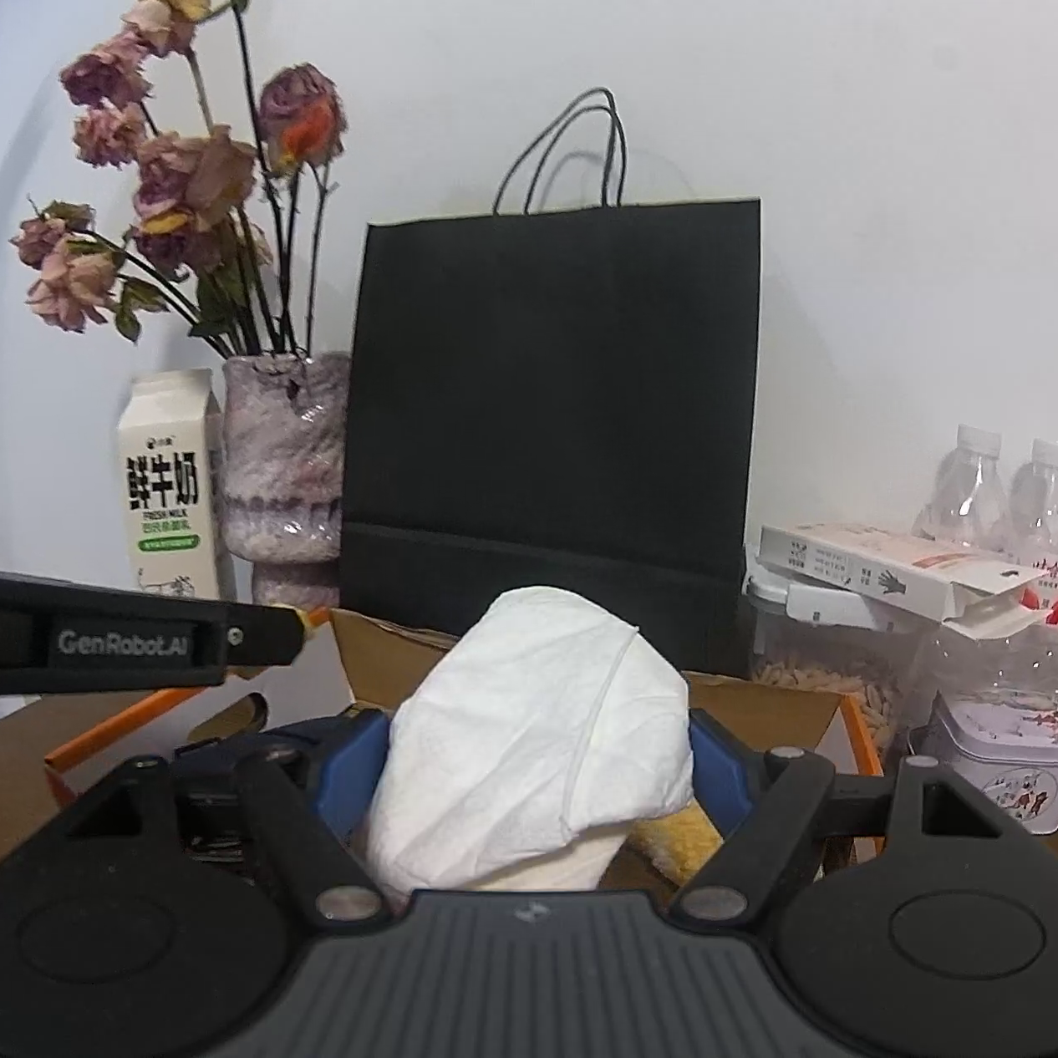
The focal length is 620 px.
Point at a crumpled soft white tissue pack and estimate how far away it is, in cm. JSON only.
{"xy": [536, 733], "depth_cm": 12.7}
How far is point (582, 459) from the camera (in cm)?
33.2
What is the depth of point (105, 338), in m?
0.602
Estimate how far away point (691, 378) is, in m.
0.296
